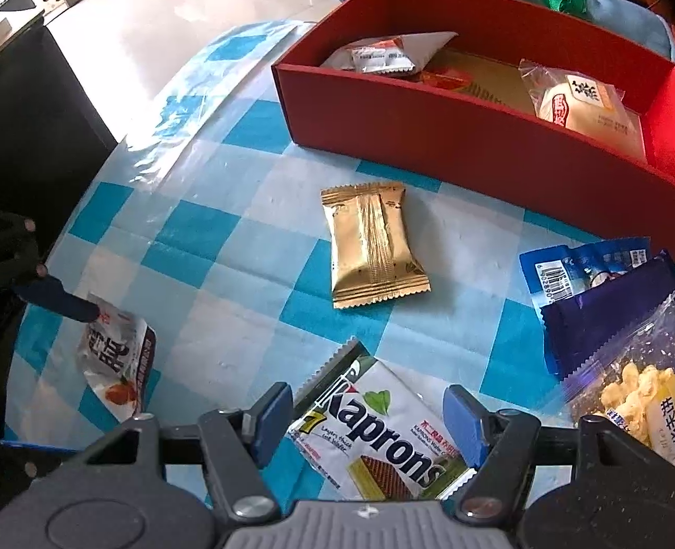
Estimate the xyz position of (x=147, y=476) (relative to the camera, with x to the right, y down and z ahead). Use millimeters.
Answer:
(-35, 36, 58)

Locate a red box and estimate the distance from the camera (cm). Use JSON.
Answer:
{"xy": [519, 147], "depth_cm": 18.2}

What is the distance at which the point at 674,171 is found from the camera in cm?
19.3

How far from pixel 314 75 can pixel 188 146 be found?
0.132 m

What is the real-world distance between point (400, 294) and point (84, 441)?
0.214 metres

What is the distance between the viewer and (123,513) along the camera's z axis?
4.6 cm

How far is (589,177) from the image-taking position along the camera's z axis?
17.2cm

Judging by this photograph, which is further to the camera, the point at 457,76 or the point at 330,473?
the point at 457,76

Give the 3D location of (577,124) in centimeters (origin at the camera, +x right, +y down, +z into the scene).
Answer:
(14.1, -9.3, 18.9)

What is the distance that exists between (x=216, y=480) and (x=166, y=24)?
140.6 centimetres

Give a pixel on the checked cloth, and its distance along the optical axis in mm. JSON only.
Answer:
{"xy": [218, 231], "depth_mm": 239}

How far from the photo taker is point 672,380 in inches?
4.83

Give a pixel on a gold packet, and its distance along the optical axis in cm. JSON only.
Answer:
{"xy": [371, 245], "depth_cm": 20.6}

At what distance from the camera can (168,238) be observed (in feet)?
0.797

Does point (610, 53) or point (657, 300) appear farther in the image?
point (610, 53)

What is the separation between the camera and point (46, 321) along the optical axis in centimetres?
23.2

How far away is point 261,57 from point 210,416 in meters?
0.340

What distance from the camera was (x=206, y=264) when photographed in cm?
22.9

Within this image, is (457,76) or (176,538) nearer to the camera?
(176,538)

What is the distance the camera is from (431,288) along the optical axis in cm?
20.3

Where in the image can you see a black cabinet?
(14, 112)
